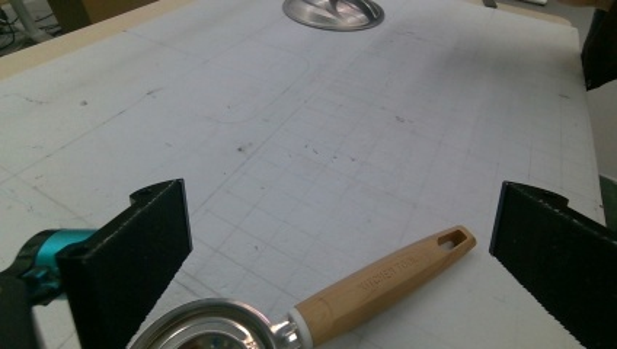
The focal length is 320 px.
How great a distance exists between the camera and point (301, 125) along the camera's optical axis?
10.91 inches

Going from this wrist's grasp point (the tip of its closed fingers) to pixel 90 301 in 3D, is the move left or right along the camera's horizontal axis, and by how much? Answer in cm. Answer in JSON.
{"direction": "left", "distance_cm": 5.0}

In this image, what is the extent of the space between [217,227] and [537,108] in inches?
13.12

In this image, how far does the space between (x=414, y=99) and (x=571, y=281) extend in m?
0.274

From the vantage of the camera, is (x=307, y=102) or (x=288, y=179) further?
(x=307, y=102)

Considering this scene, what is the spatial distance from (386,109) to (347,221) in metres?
0.139

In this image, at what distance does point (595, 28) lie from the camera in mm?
372

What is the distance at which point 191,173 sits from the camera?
230 mm

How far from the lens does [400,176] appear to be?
243 millimetres

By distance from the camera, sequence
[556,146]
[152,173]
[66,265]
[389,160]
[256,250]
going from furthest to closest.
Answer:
[556,146] > [389,160] > [152,173] > [256,250] > [66,265]

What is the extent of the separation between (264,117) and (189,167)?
3.24 inches

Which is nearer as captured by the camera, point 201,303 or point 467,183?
point 201,303

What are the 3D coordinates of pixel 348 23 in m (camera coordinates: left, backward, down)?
(-0.054, -0.424, -0.203)

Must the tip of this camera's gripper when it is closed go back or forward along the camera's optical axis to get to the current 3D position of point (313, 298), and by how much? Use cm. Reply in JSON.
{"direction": "forward", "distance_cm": 4.3}

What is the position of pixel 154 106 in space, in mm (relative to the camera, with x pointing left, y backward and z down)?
(137, -281, -61)

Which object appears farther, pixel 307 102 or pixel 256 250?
pixel 307 102

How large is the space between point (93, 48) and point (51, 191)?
21.0 centimetres

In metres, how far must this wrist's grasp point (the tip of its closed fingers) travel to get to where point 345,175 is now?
0.128

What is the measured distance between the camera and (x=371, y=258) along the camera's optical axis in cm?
19.4

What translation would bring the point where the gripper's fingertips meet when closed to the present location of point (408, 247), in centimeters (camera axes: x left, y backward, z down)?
(-4.9, -7.1, 3.5)

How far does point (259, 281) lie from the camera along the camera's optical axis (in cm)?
17.9

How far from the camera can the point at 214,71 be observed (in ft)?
1.078

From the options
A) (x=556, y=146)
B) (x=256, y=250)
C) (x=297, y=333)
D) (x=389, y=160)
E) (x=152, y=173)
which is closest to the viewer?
(x=297, y=333)

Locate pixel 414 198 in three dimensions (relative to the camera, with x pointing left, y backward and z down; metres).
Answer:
(-0.076, -0.229, 0.017)

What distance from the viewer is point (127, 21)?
39.9 cm

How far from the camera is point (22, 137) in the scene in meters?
0.243

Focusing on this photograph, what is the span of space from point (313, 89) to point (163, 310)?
0.234 m
